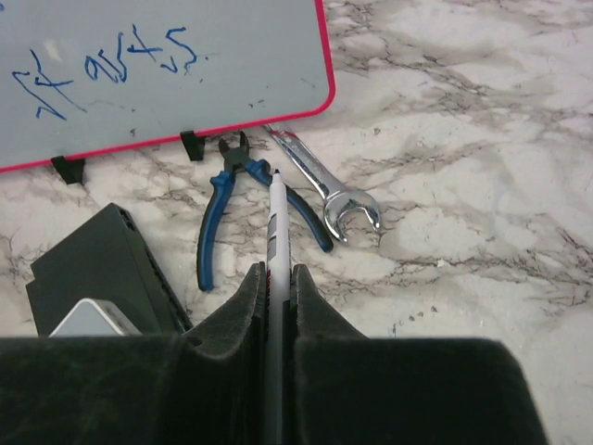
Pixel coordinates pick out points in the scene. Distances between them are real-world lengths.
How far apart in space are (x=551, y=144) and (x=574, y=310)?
13.7cm

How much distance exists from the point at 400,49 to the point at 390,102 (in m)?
0.062

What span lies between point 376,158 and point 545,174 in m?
0.139

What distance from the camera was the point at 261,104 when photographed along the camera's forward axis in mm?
326

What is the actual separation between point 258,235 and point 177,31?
0.580ft

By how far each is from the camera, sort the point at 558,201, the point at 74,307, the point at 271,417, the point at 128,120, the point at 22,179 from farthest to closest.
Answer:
the point at 22,179, the point at 128,120, the point at 558,201, the point at 74,307, the point at 271,417

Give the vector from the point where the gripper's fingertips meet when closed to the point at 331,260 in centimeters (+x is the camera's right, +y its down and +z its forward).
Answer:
(3.3, 1.1, 16.3)

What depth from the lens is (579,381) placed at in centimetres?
25.3

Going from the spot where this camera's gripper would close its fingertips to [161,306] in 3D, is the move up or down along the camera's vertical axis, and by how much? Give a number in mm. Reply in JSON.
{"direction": "down", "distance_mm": 44}

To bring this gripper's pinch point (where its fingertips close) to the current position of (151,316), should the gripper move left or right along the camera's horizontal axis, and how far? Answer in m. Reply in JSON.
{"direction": "left", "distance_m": 0.107}

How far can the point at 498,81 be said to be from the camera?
32.9 cm

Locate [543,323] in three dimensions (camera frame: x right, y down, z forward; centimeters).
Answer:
(18.2, 7.3, 26.7)

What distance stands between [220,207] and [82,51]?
16.7 centimetres

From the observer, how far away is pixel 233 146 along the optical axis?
1.182 ft

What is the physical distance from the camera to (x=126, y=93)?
12.52 inches

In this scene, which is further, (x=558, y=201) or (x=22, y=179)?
(x=22, y=179)

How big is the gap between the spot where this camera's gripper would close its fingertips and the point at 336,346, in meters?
0.115

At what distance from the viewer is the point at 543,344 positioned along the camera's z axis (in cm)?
26.3

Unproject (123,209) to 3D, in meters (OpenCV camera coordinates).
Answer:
(-0.174, -0.015, 0.357)

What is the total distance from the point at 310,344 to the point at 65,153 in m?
0.419

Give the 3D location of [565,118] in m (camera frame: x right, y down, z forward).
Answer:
(0.228, -0.092, 0.307)

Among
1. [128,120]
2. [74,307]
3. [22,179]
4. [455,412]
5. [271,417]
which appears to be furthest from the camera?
[22,179]

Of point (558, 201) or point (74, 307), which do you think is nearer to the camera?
point (74, 307)

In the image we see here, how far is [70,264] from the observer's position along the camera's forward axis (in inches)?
12.12

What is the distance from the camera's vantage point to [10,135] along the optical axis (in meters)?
0.356

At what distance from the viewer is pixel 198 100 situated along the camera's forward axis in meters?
0.323

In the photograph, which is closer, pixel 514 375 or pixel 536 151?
pixel 514 375
